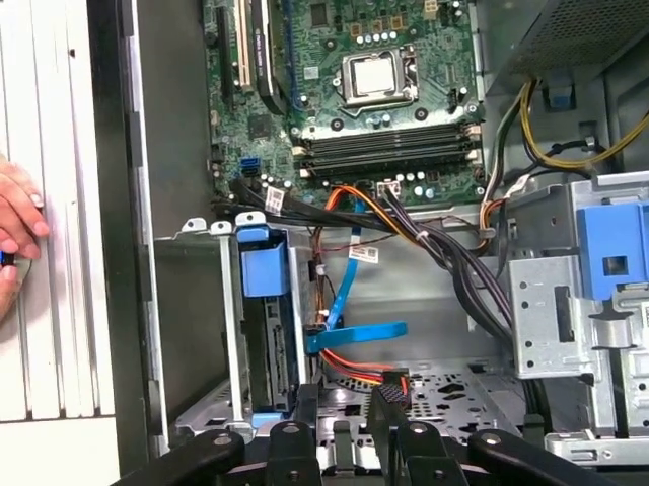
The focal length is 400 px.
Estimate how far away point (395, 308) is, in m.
0.374
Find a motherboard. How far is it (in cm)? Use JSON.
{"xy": [335, 91], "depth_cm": 36.6}
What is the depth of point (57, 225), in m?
0.424
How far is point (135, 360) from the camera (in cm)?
22.0
